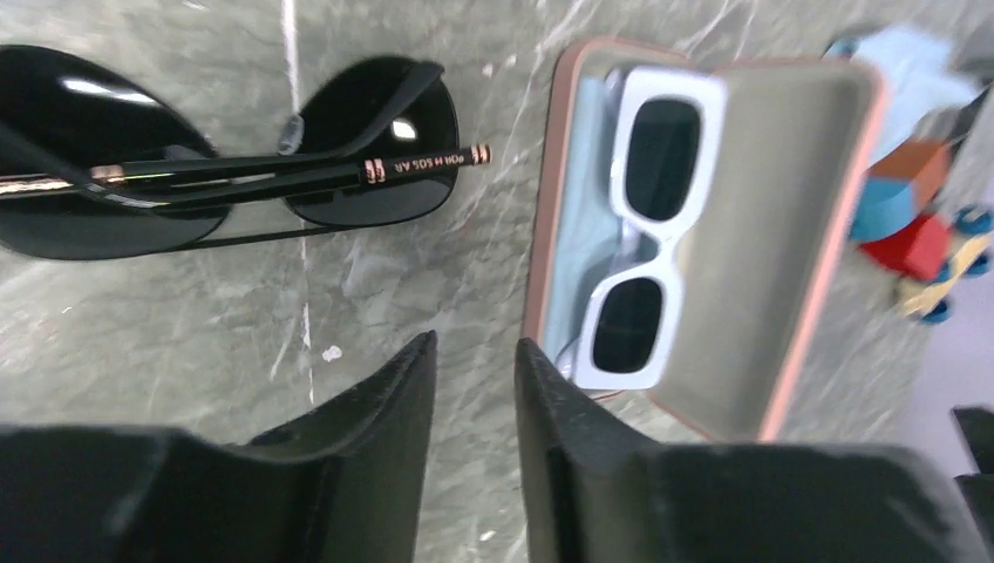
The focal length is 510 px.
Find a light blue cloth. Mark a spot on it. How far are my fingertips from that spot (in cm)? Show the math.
Where the fingertips would meet: pixel (474, 344), depth ~ 14.9 cm
Light blue cloth: pixel (589, 231), depth ~ 22.4 cm
Forward = object depth - fingertip depth = 22.4 - 14.9 = 7.5 cm
Right of the fingertips ~ 4.7 cm
Down from the fingertips ~ -4.1 cm
Straight-line distance = sqrt(forward**2 + right**2 + down**2) = sqrt(7.5**2 + 4.7**2 + (-4.1)**2) = 9.8 cm
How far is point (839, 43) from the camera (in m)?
0.283
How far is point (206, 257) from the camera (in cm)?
16.1
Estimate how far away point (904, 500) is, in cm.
3.2
